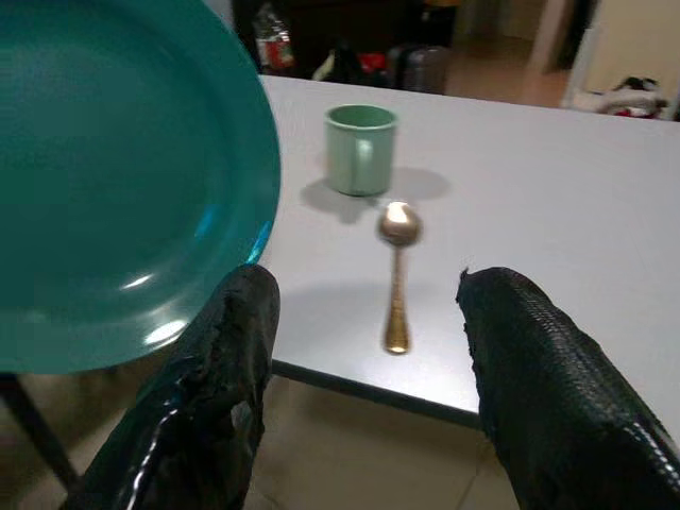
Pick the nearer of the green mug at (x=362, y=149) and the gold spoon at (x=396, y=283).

The gold spoon

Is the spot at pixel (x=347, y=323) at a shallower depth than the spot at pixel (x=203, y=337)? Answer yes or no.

No

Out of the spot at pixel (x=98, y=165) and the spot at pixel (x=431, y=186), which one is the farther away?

The spot at pixel (x=431, y=186)

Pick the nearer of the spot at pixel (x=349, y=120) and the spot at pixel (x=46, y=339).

The spot at pixel (x=46, y=339)

